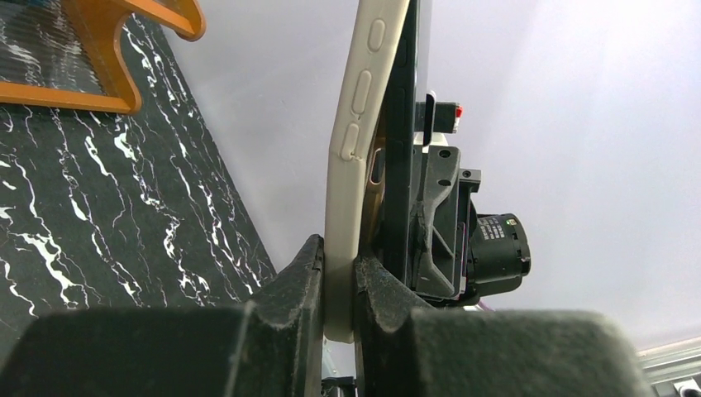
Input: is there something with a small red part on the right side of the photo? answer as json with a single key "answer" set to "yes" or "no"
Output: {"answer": "yes"}
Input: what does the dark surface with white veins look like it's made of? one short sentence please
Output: it looks like black marble with white veins.
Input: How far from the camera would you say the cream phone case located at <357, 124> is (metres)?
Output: 0.107 m
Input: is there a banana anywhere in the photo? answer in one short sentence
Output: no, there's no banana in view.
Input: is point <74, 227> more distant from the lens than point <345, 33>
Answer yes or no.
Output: No
